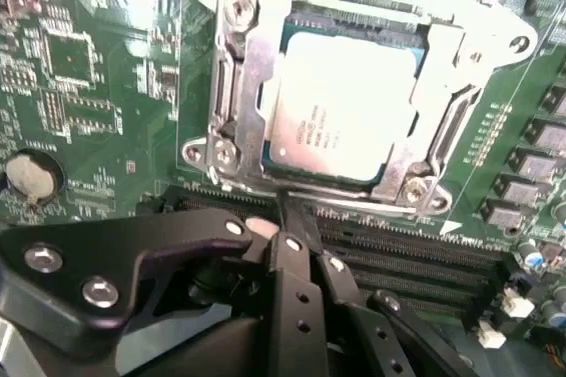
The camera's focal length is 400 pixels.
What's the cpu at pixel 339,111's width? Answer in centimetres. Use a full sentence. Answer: Side to side, the width of the cpu at pixel 339,111 is about 4.4 cm.
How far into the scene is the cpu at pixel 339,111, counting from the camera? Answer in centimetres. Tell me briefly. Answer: The cpu at pixel 339,111 sits 12.7 cm from the camera.
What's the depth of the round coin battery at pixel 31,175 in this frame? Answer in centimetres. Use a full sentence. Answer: The round coin battery at pixel 31,175 appears at a camera distance of 16.0 cm.
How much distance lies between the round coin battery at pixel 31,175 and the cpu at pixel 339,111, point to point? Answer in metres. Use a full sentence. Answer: The 3D distance between the round coin battery at pixel 31,175 and the cpu at pixel 339,111 comes to 0.124 m.
